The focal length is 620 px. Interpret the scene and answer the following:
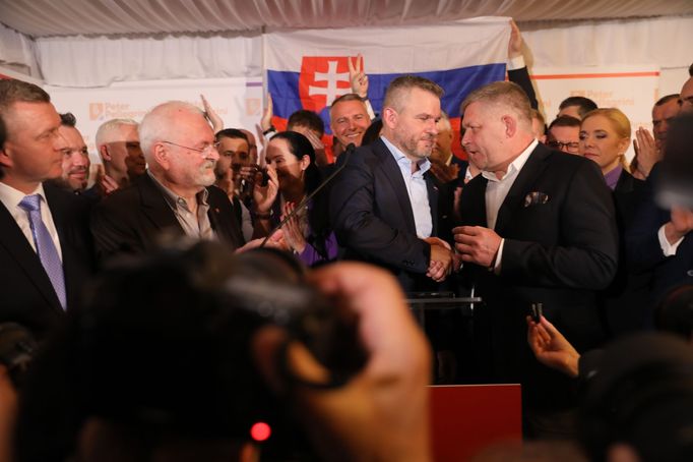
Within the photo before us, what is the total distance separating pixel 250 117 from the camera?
7.44 m

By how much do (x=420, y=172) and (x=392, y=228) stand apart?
49cm

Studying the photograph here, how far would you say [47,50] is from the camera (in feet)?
24.8

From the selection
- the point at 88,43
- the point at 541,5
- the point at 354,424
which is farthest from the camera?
the point at 88,43

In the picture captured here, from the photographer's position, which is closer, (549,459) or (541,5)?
(549,459)

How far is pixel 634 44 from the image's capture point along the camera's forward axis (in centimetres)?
691

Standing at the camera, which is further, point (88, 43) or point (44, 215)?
point (88, 43)

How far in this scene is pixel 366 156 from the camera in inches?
133

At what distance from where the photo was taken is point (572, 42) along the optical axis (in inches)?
275

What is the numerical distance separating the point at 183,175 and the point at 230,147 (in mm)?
2469

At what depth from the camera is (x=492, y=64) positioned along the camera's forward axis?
656cm

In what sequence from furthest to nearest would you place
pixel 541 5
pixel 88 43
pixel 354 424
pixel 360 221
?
1. pixel 88 43
2. pixel 541 5
3. pixel 360 221
4. pixel 354 424

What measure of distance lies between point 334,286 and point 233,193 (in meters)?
4.61

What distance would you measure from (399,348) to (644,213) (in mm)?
2357

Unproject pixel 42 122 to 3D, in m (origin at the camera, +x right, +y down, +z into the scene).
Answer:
(-1.06, -0.38, 2.15)

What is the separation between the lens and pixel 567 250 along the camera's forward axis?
8.26ft

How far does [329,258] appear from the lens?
3.76m

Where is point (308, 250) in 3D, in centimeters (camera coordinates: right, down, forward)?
(-23, 12, 371)

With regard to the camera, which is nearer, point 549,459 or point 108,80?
point 549,459

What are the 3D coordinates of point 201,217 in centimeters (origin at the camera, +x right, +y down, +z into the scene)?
(-68, -6, 291)

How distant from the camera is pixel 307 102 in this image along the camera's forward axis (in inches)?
273

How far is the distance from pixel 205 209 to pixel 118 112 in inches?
205

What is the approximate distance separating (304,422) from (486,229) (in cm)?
228
